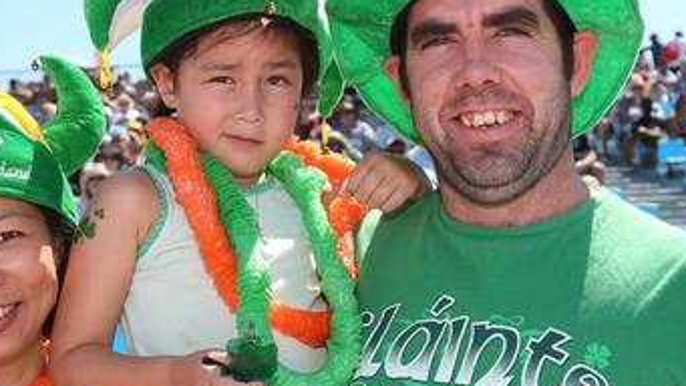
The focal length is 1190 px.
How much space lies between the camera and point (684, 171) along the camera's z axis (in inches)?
574

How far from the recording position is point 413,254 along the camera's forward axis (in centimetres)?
214

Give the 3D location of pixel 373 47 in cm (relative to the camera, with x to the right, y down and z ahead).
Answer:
(6, -29, 239)

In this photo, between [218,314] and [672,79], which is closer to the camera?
[218,314]

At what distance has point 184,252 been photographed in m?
2.18

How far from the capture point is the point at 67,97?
2343mm

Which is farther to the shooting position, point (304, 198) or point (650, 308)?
point (304, 198)

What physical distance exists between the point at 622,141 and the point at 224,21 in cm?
1479

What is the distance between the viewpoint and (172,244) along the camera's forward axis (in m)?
2.17

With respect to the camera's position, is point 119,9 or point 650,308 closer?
point 650,308

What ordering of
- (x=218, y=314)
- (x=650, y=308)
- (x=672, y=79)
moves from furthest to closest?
(x=672, y=79) > (x=218, y=314) > (x=650, y=308)

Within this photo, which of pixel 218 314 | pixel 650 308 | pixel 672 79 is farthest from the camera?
pixel 672 79

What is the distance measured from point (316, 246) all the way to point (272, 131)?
0.78 ft

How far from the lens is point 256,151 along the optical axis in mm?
2275

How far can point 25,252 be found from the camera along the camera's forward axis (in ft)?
6.78

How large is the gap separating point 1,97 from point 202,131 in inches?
14.9

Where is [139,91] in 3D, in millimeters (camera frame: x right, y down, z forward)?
(-3180, -1588, 18597)

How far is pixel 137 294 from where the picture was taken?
7.09 ft

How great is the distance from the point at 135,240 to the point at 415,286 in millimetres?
513

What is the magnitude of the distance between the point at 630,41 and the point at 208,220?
2.80ft

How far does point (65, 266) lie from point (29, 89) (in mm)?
16978

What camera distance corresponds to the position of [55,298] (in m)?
2.14

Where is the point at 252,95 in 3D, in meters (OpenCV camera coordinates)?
(-0.17, -0.18, 2.25)
